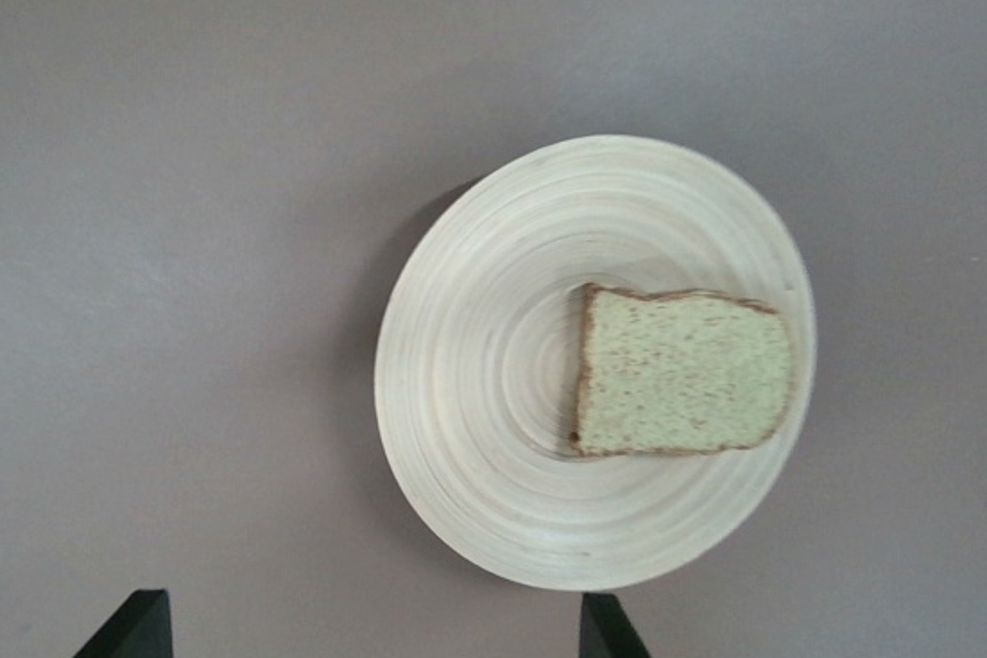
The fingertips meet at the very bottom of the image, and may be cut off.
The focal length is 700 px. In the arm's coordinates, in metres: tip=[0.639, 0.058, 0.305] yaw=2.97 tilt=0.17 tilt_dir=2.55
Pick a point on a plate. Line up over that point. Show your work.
Plate: pixel (468, 364)
Where the gripper would land: (334, 393)
Gap right in the image: about 0.089 m
Gap up in the image: about 0.018 m
Image right, in the arm's axes = (cos(yaw), sin(yaw)) = (cos(2.97), sin(2.97)) = (-0.985, 0.171)
Image up, in the arm's axes = (-sin(yaw), cos(yaw)) = (-0.171, -0.985)
Move = gap right * image right + gap up * image up = 0.089 * (-0.985, 0.171) + 0.018 * (-0.171, -0.985) = (-0.091, -0.003) m
Goal = tip + move = (0.639, 0.058) + (-0.091, -0.003) = (0.548, 0.055) m
Length of the move = sqrt((-0.091)^2 + (-0.003)^2) = 0.091 m
Lined up to begin with (within 0.02 m)? 0.091 >= 0.02, so no
